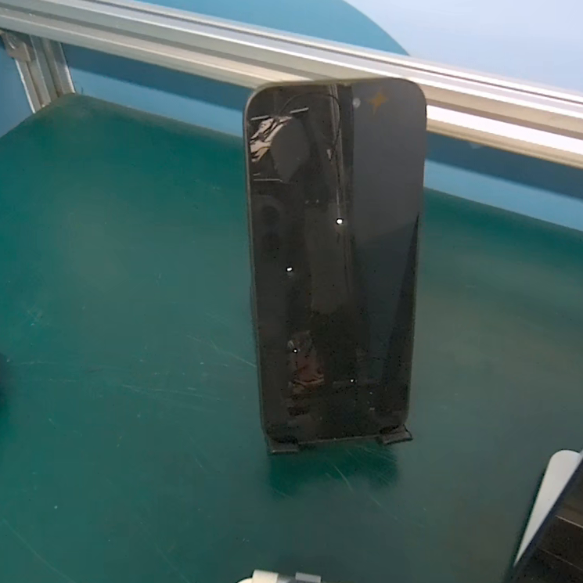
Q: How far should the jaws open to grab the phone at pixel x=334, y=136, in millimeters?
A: It measures about 70 mm.
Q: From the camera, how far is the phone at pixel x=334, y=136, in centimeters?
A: The phone at pixel x=334, y=136 sits about 20.1 cm away.
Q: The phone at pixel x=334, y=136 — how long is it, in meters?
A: Roughly 0.145 m at its longest.
